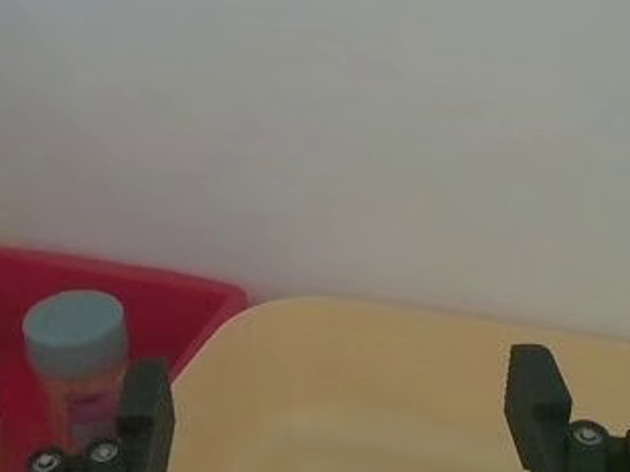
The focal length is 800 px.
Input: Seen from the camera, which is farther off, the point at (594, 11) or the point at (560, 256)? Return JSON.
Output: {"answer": "point at (560, 256)"}
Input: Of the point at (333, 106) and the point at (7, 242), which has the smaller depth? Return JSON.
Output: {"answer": "point at (333, 106)"}
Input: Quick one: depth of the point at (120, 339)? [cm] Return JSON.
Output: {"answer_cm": 39.6}
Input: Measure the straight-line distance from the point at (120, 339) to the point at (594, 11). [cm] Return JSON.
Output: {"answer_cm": 26.8}
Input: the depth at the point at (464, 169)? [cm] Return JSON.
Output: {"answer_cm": 39.4}
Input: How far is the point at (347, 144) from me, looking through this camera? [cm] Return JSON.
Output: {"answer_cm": 41.1}
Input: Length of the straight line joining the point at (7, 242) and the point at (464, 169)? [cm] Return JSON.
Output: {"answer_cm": 29.5}
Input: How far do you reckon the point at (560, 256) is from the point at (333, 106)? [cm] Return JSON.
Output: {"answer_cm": 13.6}
